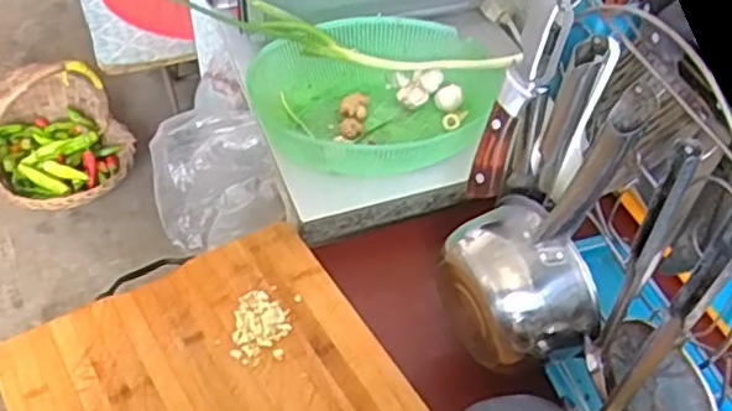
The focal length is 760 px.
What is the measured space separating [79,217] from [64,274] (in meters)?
0.14

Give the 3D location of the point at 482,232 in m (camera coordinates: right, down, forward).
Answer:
(0.111, 0.025, 0.724)

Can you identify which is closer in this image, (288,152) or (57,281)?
(288,152)

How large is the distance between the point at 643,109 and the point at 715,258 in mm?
121

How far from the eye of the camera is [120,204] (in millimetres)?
1871

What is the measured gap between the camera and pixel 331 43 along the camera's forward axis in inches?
39.64

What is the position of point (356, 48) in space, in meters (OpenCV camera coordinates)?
(-0.012, -0.210, 1.020)

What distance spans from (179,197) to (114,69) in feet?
1.77

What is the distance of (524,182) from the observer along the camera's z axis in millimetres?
775

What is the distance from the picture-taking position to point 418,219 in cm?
102.1

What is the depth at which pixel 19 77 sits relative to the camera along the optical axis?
1.89 m

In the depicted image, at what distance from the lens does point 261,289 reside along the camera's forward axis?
86.1cm

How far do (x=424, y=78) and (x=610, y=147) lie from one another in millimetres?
470

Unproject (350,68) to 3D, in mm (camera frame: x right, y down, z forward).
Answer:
(-21, -186, 1035)

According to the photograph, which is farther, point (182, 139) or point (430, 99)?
point (182, 139)

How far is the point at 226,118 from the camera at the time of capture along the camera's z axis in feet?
3.96

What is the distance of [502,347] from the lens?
70.6 centimetres

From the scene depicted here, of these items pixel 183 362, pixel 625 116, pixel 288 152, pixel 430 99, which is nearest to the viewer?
pixel 625 116

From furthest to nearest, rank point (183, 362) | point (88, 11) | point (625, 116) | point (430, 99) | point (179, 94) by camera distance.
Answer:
point (179, 94) → point (88, 11) → point (430, 99) → point (183, 362) → point (625, 116)

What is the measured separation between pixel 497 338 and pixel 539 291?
59 mm

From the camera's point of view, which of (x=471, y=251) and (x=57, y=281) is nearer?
(x=471, y=251)

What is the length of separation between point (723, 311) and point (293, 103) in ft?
2.13

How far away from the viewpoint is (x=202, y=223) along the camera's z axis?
121.7cm
